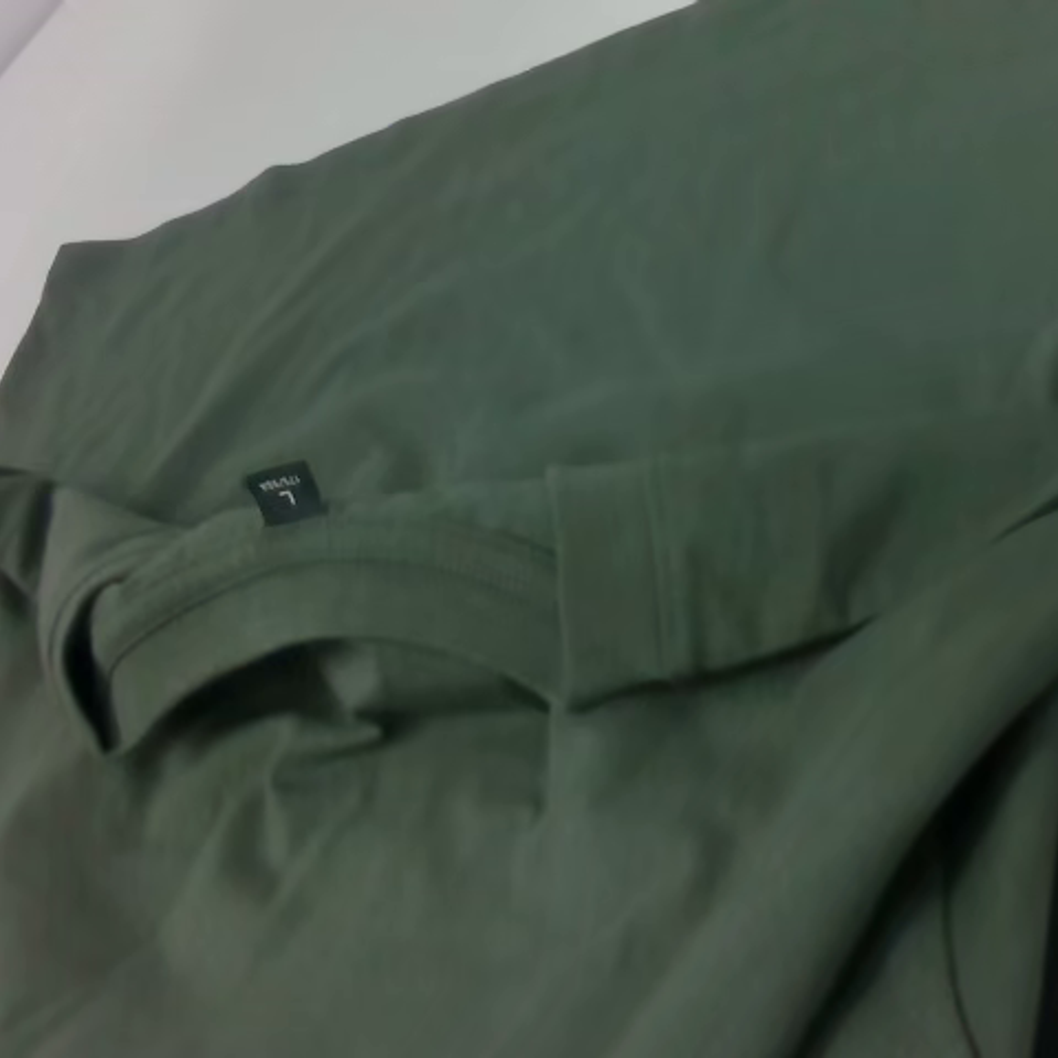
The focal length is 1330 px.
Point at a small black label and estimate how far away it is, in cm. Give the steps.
Pixel: (285, 494)
Opposite edges: (259, 501), (316, 484)
Size in pixels = √((316 - 259)² + (501 - 484)²) = 59 px
Real size ≈ 1.8 cm
Distance = focal length · real size / size in pixels = 1330 · 1.8 / 59 = 40.6 cm
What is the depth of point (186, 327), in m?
0.56
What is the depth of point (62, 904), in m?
0.35
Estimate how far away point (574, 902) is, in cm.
27.4
